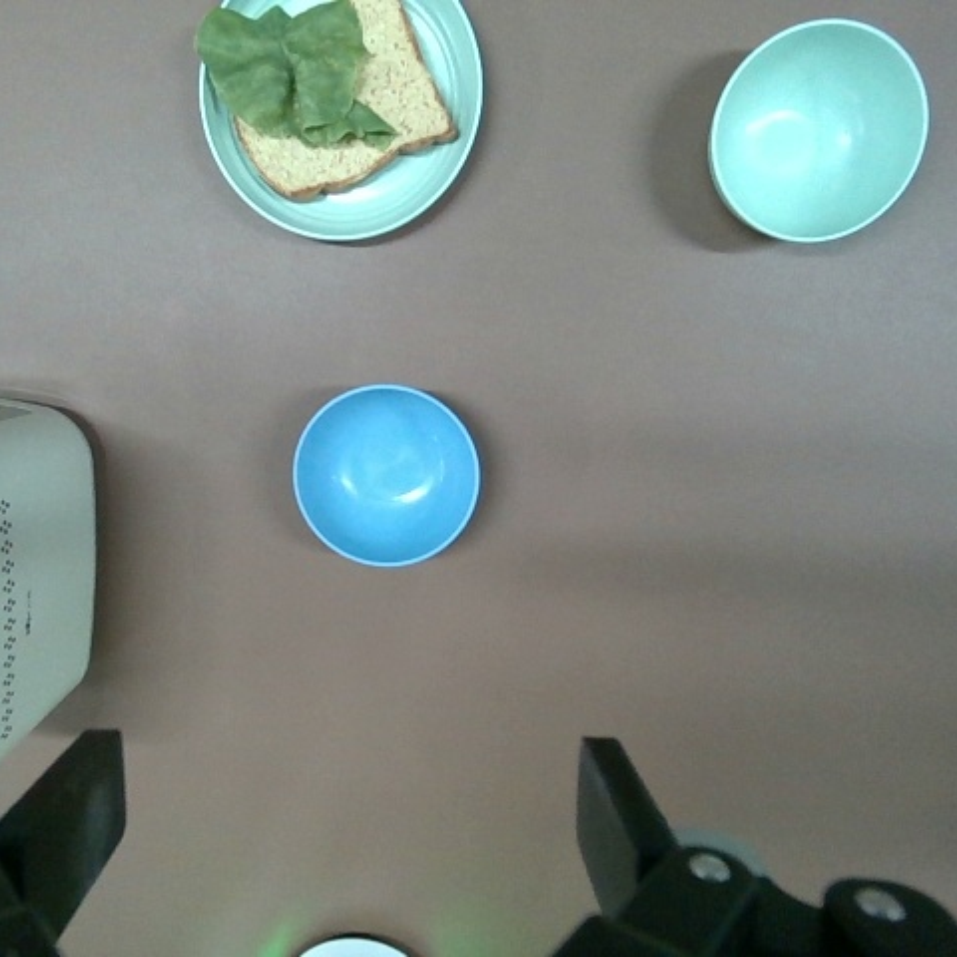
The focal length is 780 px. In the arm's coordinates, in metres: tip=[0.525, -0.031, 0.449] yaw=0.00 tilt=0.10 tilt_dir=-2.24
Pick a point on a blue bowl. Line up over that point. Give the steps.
Blue bowl: pixel (387, 459)
Going straight down, the gripper lands at: (424, 470)
Gap right in the image ≈ -0.029 m
Gap up in the image ≈ 0.008 m
Image right, in the arm's axes = (cos(yaw), sin(yaw)) = (cos(0.00), sin(0.00)) = (1.000, 0.000)
Image up, in the arm's axes = (-sin(yaw), cos(yaw)) = (0.000, 1.000)
Move = gap right * image right + gap up * image up = -0.029 * (1.000, 0.000) + 0.008 * (0.000, 1.000) = (-0.029, 0.008) m
Goal = tip + move = (0.525, -0.031) + (-0.029, 0.008) = (0.496, -0.023) m
Length of the move = sqrt((-0.029)^2 + 0.008^2) = 0.030 m
Lined up before the move (within 0.02 m)? 0.030 >= 0.02, so no
